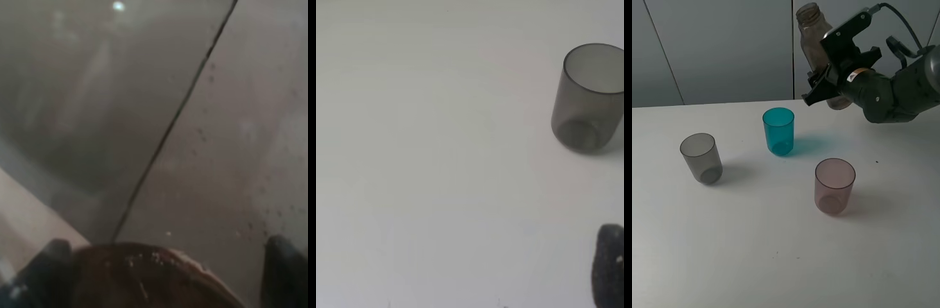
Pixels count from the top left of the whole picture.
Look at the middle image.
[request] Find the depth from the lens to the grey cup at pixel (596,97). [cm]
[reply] 36.3 cm.
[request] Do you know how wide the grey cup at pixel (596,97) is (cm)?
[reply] 7.3 cm.
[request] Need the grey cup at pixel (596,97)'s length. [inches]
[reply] 4.9 in.
